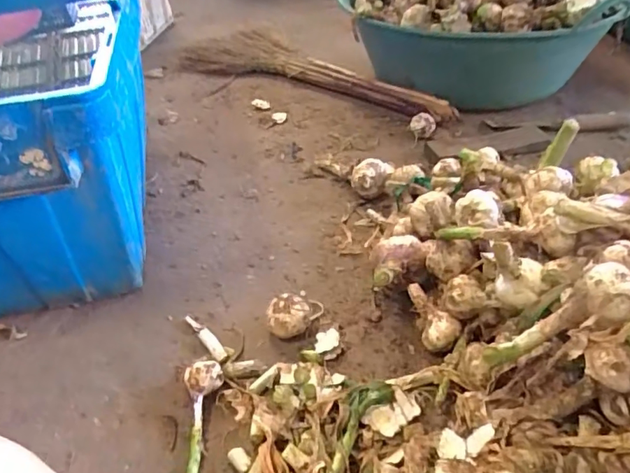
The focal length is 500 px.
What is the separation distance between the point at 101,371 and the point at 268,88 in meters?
0.755

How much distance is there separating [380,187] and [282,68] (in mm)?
497

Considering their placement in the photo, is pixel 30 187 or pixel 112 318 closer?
pixel 30 187

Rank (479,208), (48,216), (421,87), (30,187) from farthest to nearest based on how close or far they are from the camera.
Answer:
(421,87) > (479,208) > (48,216) > (30,187)

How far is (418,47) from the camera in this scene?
90.8cm

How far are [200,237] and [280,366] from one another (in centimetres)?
27.5

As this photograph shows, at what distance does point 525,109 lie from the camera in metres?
1.020

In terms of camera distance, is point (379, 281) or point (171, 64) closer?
point (379, 281)

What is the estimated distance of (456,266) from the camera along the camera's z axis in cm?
58.5

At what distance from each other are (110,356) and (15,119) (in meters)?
0.290

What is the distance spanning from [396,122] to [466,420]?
2.089ft

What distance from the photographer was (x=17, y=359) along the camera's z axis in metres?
0.588

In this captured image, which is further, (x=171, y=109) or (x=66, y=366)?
(x=171, y=109)

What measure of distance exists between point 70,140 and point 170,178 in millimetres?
414

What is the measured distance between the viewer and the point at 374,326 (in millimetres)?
612

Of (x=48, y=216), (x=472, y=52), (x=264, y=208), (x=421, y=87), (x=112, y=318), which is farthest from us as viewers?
(x=421, y=87)

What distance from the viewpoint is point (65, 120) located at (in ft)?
1.421

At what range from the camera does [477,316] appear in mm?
557

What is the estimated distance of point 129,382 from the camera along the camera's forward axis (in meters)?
0.558

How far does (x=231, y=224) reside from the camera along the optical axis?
76.8cm

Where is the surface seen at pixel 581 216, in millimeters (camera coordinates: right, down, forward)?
(257, -19, 497)

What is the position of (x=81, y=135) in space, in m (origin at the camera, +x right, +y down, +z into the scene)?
(-0.214, -0.092, 0.449)

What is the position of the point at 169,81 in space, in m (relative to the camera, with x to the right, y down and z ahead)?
(-0.355, -0.378, 1.206)
